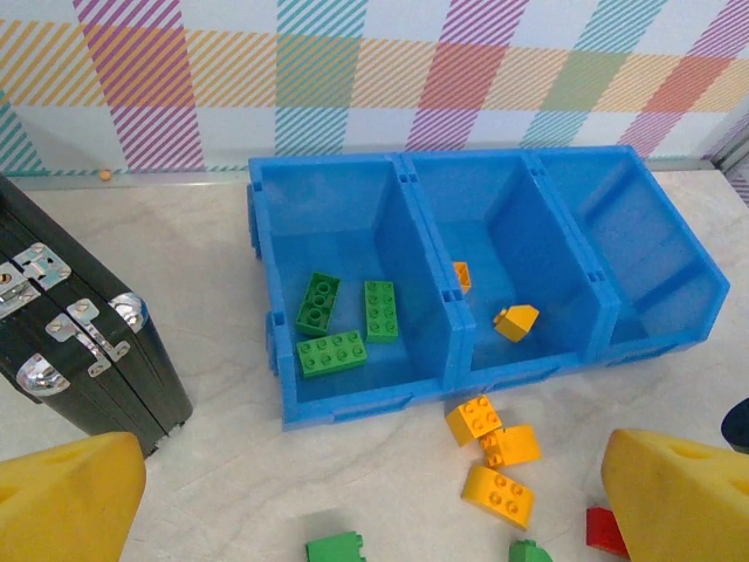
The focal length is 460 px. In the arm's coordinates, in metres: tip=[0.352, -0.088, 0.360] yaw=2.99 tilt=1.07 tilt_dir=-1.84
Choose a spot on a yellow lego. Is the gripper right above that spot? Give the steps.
Yellow lego: pixel (489, 491)
Spot straight below the gripper: (286, 561)
Offset right in the image ≈ 0.173 m
Offset up in the image ≈ 0.053 m
Image right, in the arm's axes = (cos(yaw), sin(yaw)) = (cos(2.99), sin(2.99)) = (-0.989, 0.151)
Image up, in the arm's axes = (-sin(yaw), cos(yaw)) = (-0.151, -0.989)
Move = offset right × image right + offset up × image up = 0.173 × (-0.989, 0.151) + 0.053 × (-0.151, -0.989) = (-0.179, -0.026) m
Goal = tip + move = (0.352, -0.088) + (-0.179, -0.026) = (0.173, -0.114) m
Distance to move = √((-0.179)² + (-0.026)²) = 0.181 m
Lined up (within 0.02 m)? 0.181 ≥ 0.02, so no
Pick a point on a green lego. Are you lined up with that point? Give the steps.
Green lego: pixel (380, 313)
Spot straight below the gripper: (286, 561)
Offset right in the image ≈ 0.076 m
Offset up in the image ≈ 0.220 m
Image right, in the arm's axes = (cos(yaw), sin(yaw)) = (cos(2.99), sin(2.99)) = (-0.989, 0.151)
Image up, in the arm's axes = (-sin(yaw), cos(yaw)) = (-0.151, -0.989)
Move = offset right × image right + offset up × image up = 0.076 × (-0.989, 0.151) + 0.220 × (-0.151, -0.989) = (-0.108, -0.206) m
Goal = tip + move = (0.352, -0.088) + (-0.108, -0.206) = (0.244, -0.294) m
Distance to move = √((-0.108)² + (-0.206)²) = 0.233 m
Lined up (within 0.02 m)? 0.233 ≥ 0.02, so no
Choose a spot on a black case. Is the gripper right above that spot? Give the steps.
Black case: pixel (82, 348)
Spot straight below the gripper: (286, 561)
Offset right in the image ≈ -0.114 m
Offset up in the image ≈ 0.075 m
Image right, in the arm's axes = (cos(yaw), sin(yaw)) = (cos(2.99), sin(2.99)) = (-0.989, 0.151)
Image up, in the arm's axes = (-sin(yaw), cos(yaw)) = (-0.151, -0.989)
Move = offset right × image right + offset up × image up = -0.114 × (-0.989, 0.151) + 0.075 × (-0.151, -0.989) = (0.101, -0.091) m
Goal = tip + move = (0.352, -0.088) + (0.101, -0.091) = (0.453, -0.179) m
Distance to move = √(0.101² + (-0.091)²) = 0.136 m
Lined up (within 0.02 m)? 0.136 ≥ 0.02, so no
